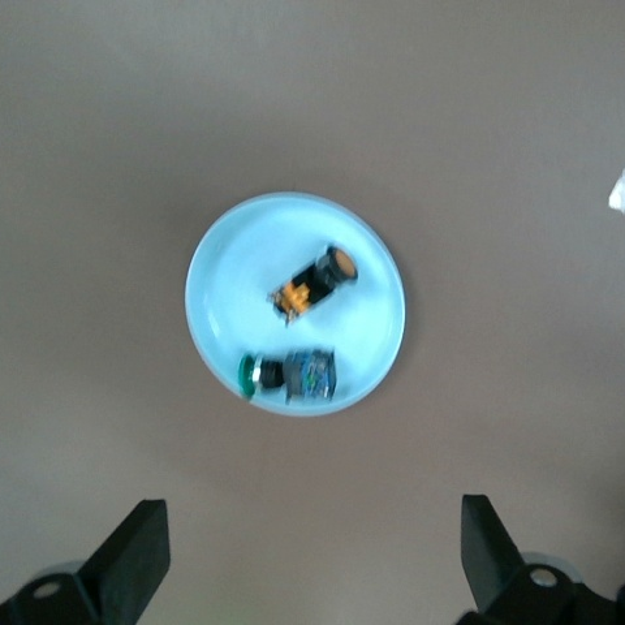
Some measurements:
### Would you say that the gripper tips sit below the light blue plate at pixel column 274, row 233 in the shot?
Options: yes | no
yes

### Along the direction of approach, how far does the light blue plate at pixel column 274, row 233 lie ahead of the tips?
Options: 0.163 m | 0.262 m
0.262 m

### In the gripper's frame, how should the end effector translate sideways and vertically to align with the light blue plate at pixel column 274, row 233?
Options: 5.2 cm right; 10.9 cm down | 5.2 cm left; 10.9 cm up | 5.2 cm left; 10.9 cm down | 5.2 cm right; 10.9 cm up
5.2 cm left; 10.9 cm up

